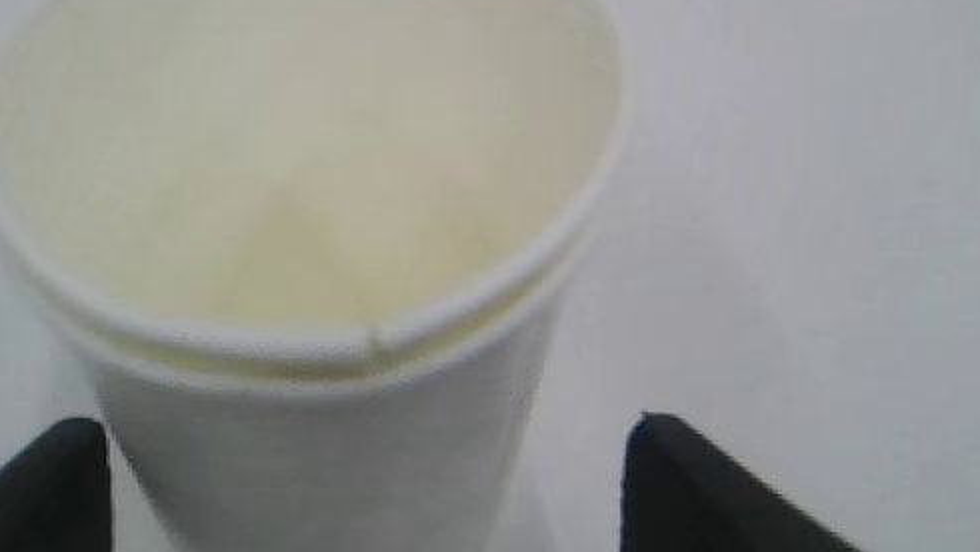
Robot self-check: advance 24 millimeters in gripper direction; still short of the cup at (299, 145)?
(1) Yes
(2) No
(1)
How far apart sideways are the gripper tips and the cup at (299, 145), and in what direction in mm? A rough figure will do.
Left 10 millimeters
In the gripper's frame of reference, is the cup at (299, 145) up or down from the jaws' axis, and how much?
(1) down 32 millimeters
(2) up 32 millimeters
(2)
